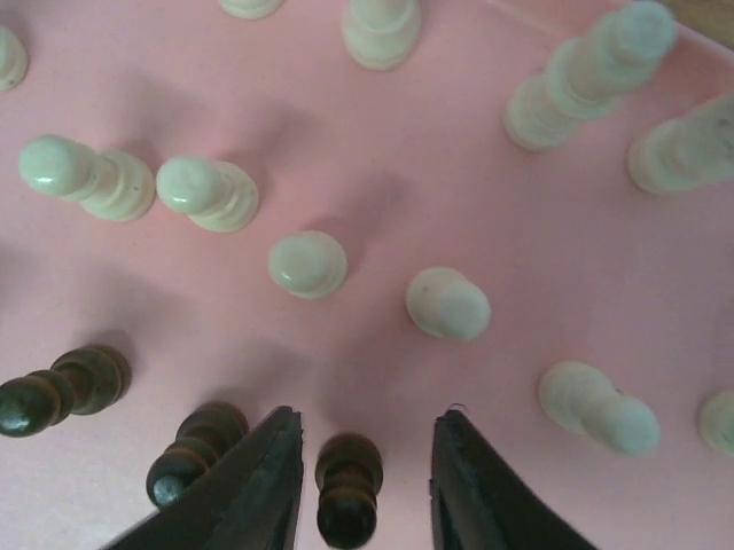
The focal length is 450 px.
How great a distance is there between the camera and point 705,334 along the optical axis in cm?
10.9

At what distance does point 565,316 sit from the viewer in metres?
0.108

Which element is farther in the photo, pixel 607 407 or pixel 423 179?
pixel 423 179

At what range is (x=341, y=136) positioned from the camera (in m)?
0.107

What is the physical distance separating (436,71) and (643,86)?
5.0cm

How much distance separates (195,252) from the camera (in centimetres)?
10.7

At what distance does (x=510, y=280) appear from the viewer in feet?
0.354

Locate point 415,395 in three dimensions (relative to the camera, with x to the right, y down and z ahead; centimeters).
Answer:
(1.2, 2.9, 10.8)

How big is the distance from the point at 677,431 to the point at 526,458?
0.038 metres

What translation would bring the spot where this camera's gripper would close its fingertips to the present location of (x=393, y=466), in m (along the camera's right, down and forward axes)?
(0.005, 0.013, 0.013)

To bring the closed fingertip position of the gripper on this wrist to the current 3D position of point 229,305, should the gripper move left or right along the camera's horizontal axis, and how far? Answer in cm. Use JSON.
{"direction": "left", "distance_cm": 3.4}

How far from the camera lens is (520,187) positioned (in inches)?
4.23

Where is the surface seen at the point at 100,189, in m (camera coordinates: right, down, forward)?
(-0.054, -0.017, 0.091)

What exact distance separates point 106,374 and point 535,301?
0.330 feet

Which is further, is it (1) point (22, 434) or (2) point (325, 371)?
(2) point (325, 371)

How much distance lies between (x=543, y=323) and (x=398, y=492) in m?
0.054

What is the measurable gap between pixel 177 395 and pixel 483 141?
0.314ft

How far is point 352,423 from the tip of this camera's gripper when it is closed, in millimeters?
14

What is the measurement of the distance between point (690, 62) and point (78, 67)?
5.57 inches

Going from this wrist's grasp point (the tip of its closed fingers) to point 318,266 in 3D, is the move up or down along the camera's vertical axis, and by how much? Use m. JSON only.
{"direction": "up", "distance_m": 0.035}

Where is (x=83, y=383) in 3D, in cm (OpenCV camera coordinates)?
(-6.0, 2.3, 9.3)

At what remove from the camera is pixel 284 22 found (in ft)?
0.348

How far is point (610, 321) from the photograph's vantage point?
108 millimetres

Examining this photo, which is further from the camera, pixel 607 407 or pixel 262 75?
pixel 262 75

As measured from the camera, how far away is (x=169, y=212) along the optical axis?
0.351 feet
